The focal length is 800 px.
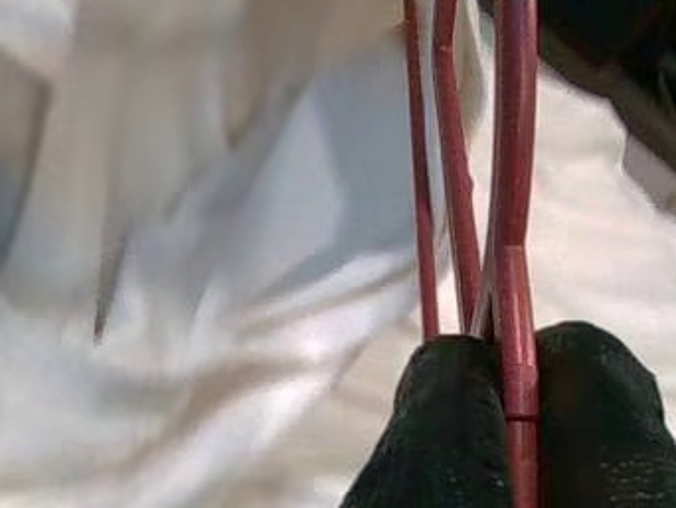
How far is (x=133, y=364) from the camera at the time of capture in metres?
0.255

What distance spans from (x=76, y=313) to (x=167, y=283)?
38 mm

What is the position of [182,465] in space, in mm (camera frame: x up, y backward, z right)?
(-62, -239, -45)

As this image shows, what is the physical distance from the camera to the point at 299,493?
0.824 ft

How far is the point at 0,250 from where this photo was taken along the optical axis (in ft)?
0.843

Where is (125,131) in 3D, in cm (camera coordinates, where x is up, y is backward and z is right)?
(4.3, -29.6, -7.4)

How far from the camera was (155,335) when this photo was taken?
0.268 metres

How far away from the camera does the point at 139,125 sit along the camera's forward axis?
11.70 inches

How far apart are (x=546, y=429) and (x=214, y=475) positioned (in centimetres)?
17.9

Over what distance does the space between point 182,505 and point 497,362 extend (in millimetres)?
166

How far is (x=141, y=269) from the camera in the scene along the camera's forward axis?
0.933ft

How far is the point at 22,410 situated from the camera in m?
0.224

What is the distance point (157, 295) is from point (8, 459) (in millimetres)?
82

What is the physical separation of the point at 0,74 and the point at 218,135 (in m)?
0.071

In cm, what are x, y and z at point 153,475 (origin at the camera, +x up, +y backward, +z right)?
(-6.3, -23.2, -5.2)

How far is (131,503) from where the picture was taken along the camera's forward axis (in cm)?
22.3

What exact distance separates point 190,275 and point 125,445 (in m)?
0.068

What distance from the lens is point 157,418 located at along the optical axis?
9.69 inches
